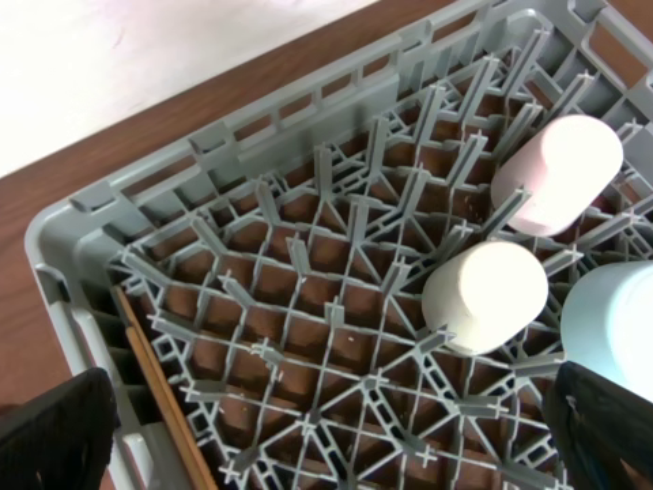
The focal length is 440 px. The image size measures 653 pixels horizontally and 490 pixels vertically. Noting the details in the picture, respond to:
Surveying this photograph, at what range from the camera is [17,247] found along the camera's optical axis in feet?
1.353

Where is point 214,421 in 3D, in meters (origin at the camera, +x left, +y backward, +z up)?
(0.088, -0.344, -0.138)

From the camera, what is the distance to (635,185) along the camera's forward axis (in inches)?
15.90

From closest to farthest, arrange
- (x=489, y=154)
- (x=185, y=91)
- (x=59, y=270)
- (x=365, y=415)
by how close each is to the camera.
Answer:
(x=59, y=270), (x=365, y=415), (x=489, y=154), (x=185, y=91)

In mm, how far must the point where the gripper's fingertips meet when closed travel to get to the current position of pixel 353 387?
267

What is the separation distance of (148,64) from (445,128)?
29.0 cm

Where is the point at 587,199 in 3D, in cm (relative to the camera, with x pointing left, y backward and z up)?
(-19.1, -32.2, 3.3)

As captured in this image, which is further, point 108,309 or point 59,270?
point 108,309

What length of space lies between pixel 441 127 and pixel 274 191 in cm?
17.5

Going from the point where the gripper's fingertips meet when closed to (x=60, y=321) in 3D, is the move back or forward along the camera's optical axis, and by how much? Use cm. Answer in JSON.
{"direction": "forward", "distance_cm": 19.2}

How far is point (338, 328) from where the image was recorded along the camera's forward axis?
14.68 inches

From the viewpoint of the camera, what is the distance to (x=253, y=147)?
0.373 m

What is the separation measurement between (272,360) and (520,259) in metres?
0.200

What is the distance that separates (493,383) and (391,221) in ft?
0.515

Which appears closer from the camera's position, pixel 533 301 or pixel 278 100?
pixel 533 301

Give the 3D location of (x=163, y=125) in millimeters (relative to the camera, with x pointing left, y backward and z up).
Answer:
(169, -455, 124)

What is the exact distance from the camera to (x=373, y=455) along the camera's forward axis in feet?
1.107

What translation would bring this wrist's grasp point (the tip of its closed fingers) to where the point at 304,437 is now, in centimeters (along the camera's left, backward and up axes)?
(1.7, -24.4, -11.3)

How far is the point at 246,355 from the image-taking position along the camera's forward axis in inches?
14.47

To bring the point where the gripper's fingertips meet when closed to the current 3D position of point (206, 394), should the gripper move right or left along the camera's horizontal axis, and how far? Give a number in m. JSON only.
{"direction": "left", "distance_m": 0.090}

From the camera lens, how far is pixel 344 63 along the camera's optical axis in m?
0.351

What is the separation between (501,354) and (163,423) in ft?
0.877

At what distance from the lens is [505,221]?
14.04 inches

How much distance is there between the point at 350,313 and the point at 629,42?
316 mm

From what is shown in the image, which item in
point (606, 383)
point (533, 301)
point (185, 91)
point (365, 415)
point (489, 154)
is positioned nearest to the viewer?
point (606, 383)

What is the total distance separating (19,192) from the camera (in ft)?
1.412

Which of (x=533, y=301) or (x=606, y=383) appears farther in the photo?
(x=533, y=301)
